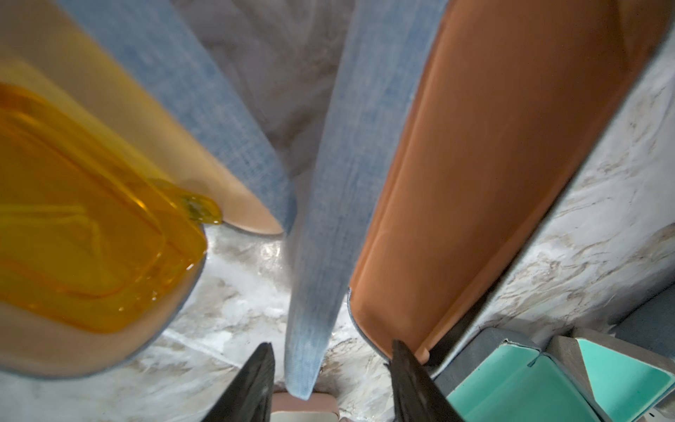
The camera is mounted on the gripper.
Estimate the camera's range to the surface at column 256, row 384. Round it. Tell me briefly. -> From where the picture was taken, the surface at column 256, row 384 is about 7cm away.
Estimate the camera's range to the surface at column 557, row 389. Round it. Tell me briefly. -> From where the picture was taken, the surface at column 557, row 389 is about 19cm away.
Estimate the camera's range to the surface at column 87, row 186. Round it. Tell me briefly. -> From where the picture was taken, the surface at column 87, row 186 is about 7cm away.
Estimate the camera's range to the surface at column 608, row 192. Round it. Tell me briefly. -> From where the picture was taken, the surface at column 608, row 192 is about 15cm away.
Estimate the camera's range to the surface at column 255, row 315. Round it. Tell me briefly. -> From where the picture was taken, the surface at column 255, row 315 is about 13cm away.
